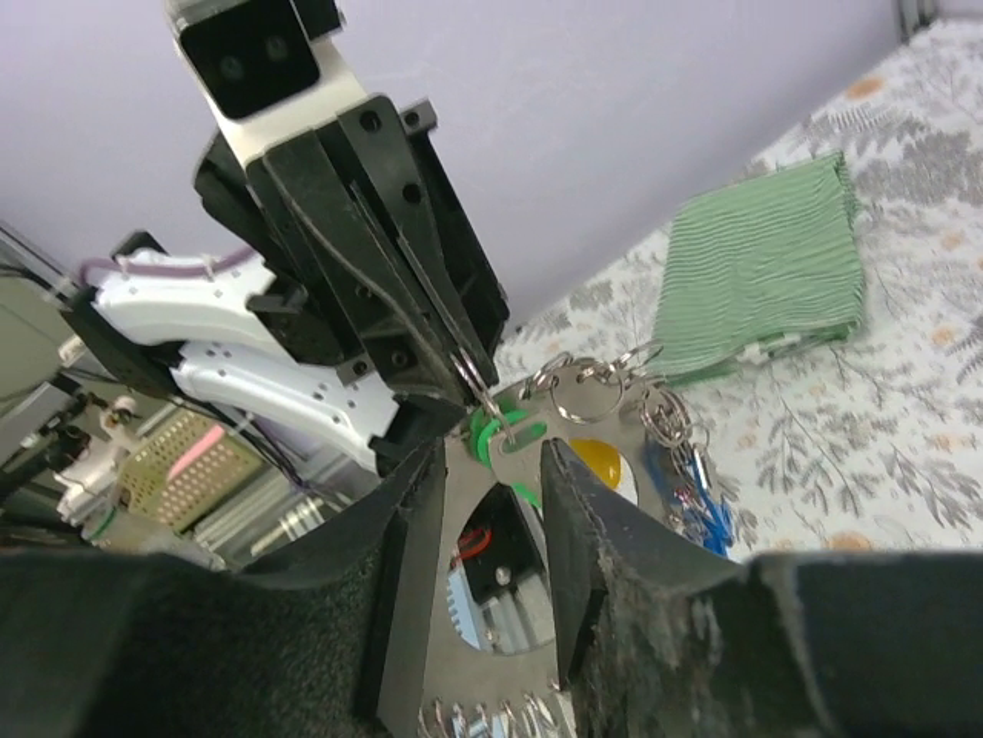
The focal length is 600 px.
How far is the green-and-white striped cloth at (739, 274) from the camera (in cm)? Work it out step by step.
Actual span ≈ 18.6 cm
Edge pixels: (659, 298), (853, 242)
Span in pixels = √((853 − 659)² + (298 − 242)²) = 202 px
Depth = focal length × actual span ÷ span in pixels = 600 × 18.6 ÷ 202 = 55.2 cm
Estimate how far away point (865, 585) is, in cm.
3.3
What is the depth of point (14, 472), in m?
1.306
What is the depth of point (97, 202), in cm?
63.6
